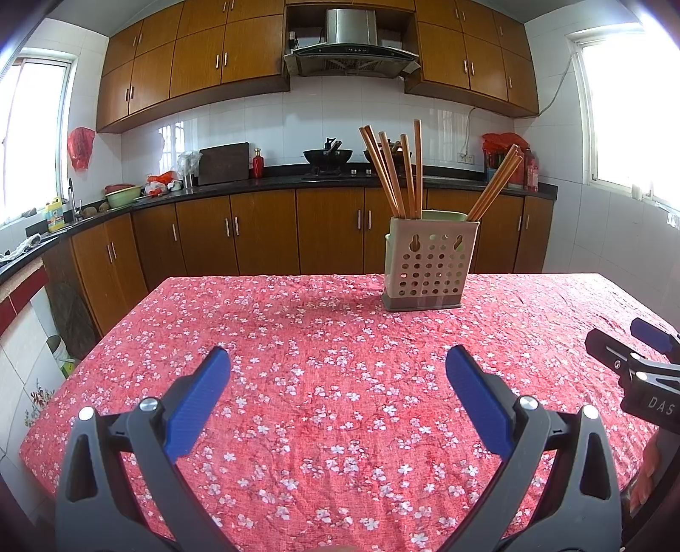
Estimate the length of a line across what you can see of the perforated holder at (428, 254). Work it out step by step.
Physical size ≈ 15.7 cm
Edge pixels: (428, 309), (433, 210)
Apparent size = √((433 − 428)² + (309 − 210)²) = 99 px
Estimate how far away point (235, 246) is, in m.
1.472
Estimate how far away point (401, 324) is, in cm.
36.3
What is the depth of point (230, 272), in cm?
153.7
